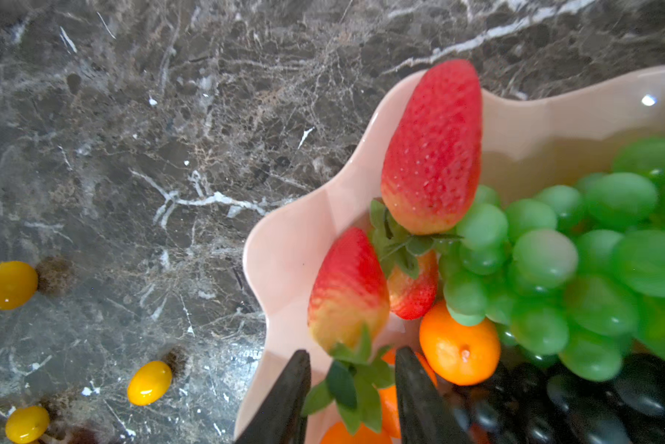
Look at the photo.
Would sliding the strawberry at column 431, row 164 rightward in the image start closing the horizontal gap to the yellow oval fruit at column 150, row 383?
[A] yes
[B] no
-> B
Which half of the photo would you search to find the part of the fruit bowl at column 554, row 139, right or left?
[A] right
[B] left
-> A
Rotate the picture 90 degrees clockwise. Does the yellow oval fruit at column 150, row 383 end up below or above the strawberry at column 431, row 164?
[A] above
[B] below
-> A
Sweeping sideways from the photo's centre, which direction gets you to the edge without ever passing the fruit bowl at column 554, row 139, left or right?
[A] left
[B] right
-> A
